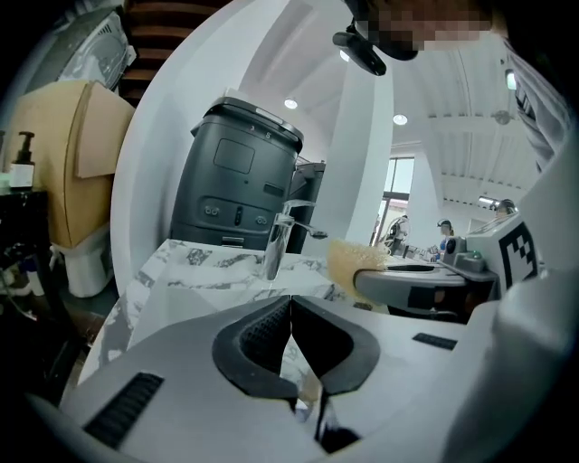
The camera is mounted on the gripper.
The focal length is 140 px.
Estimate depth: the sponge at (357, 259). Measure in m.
The camera is 0.136 m from the sponge at (357, 259).
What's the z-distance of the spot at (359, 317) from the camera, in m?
0.064 m from the camera.
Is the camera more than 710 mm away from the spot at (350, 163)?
No
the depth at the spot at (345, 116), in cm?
The camera is 62.2 cm from the spot at (345, 116).
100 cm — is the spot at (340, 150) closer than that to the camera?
Yes
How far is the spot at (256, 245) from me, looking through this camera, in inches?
Maybe 27.2 in.
